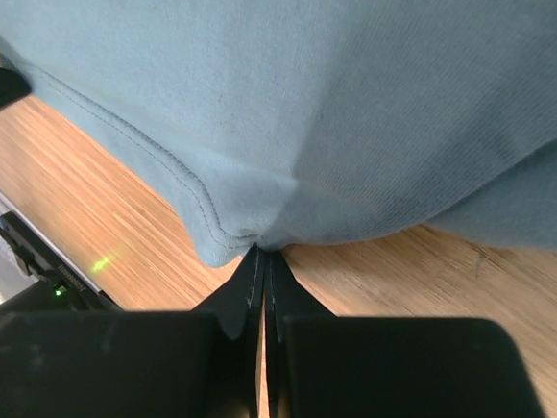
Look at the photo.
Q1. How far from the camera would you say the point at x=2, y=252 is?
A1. 17.6 in

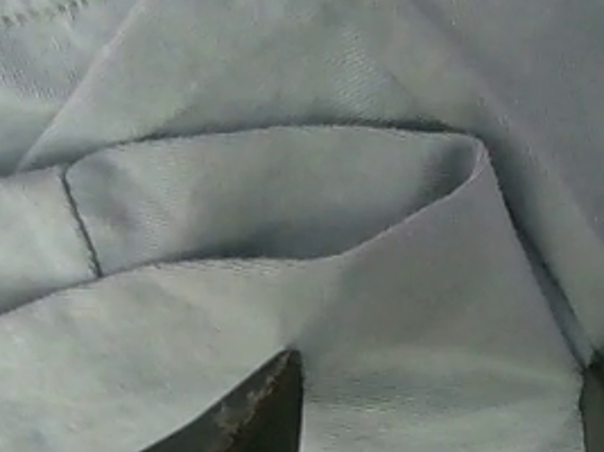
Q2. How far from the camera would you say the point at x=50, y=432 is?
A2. 6.8 in

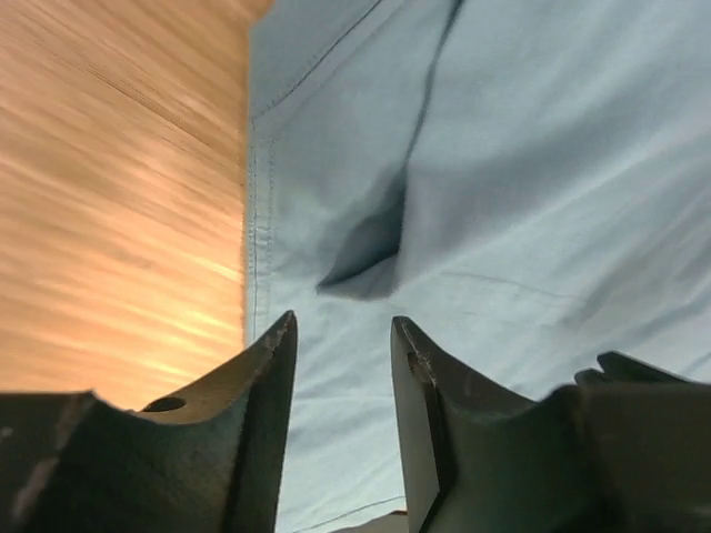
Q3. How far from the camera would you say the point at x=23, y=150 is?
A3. 5.1 in

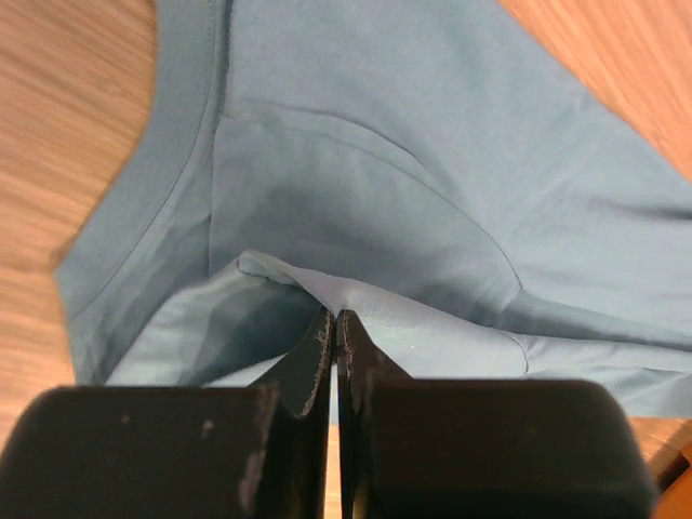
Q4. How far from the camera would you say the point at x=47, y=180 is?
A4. 6.8 in

